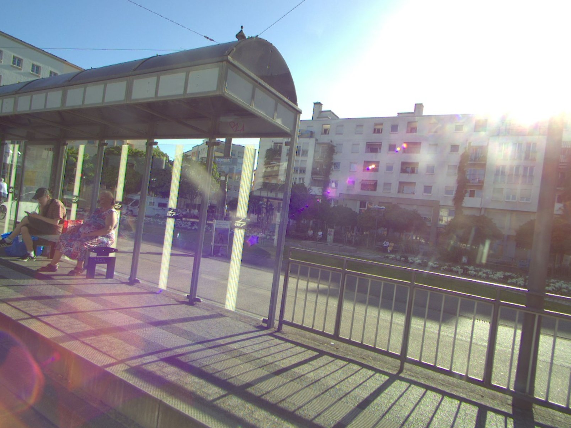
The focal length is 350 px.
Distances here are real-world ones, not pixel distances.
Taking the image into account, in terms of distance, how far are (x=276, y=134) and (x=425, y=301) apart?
6.89m

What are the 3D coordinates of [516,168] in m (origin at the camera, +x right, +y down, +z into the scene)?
(30.17, -5.63, 46.52)

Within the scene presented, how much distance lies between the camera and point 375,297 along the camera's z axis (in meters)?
9.00

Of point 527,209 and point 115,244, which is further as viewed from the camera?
point 527,209

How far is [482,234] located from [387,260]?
550 inches

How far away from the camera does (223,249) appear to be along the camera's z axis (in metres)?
14.9

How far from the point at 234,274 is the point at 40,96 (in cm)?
541

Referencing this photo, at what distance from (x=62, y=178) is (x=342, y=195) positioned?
50.7 meters

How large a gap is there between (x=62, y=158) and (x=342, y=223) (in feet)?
140

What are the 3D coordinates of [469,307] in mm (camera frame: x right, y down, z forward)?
(4669, 2304, 8956)

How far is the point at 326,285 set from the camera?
981 cm

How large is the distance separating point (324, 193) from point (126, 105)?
53.6 metres

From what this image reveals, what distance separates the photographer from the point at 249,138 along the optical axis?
457 cm

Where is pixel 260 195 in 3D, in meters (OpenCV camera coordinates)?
(-3.36, -2.29, 47.03)

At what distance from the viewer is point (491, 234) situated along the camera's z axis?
34234 mm

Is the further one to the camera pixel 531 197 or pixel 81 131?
pixel 531 197

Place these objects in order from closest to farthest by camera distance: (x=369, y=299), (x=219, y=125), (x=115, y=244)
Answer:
(x=219, y=125) < (x=115, y=244) < (x=369, y=299)

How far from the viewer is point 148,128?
5434 millimetres

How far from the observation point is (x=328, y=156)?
5673 centimetres

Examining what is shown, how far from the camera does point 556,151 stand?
298 centimetres

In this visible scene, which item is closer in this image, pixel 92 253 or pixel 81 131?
pixel 92 253

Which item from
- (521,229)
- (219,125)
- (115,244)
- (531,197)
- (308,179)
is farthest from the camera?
(308,179)

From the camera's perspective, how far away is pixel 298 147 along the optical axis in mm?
4245
